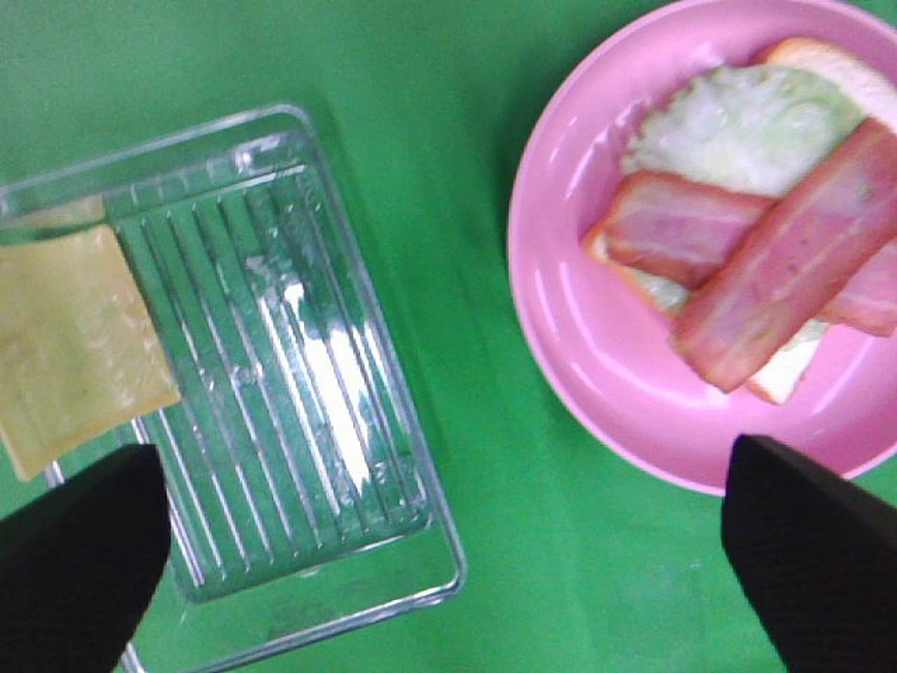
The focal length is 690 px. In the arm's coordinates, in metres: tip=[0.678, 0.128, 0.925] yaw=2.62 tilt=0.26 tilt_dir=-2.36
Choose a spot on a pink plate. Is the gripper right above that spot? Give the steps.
Pink plate: pixel (596, 340)
Where the gripper would land: (407, 329)
Offset right in the image ≈ 0.083 m
Offset up in the image ≈ -0.003 m
Image right, in the arm's axes = (cos(yaw), sin(yaw)) = (cos(2.62), sin(2.62)) = (-0.867, 0.498)
Image up, in the arm's axes = (-sin(yaw), cos(yaw)) = (-0.498, -0.867)
Move = offset right × image right + offset up × image up = 0.083 × (-0.867, 0.498) + (-0.003) × (-0.498, -0.867) = (-0.070, 0.044) m
Goal = tip + move = (0.678, 0.128) + (-0.070, 0.044) = (0.608, 0.172) m
Distance to move = √((-0.070)² + 0.044²) = 0.083 m
Lined up (within 0.02 m)? 0.083 ≥ 0.02, so no
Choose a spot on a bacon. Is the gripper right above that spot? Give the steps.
Bacon: pixel (815, 239)
Where the gripper would land: (407, 329)
Offset right in the image ≈ 0.165 m
Offset up in the image ≈ 0.043 m
Image right, in the arm's axes = (cos(yaw), sin(yaw)) = (cos(2.62), sin(2.62)) = (-0.867, 0.498)
Image up, in the arm's axes = (-sin(yaw), cos(yaw)) = (-0.498, -0.867)
Move = offset right × image right + offset up × image up = 0.165 × (-0.867, 0.498) + 0.043 × (-0.498, -0.867) = (-0.164, 0.045) m
Goal = tip + move = (0.678, 0.128) + (-0.164, 0.045) = (0.514, 0.173) m
Distance to move = √((-0.164)² + 0.045²) = 0.170 m
Lined up (within 0.02 m)? 0.170 ≥ 0.02, so no
